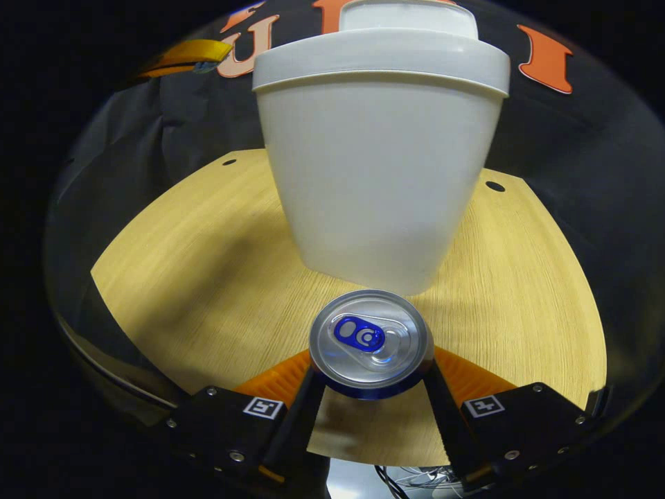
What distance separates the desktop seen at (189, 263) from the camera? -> Close to 30.5 cm.
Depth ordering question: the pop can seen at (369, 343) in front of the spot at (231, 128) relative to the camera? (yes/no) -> Yes.
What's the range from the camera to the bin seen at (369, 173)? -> I'd say 14.0 cm.
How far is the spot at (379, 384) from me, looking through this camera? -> 8.8 cm or so.
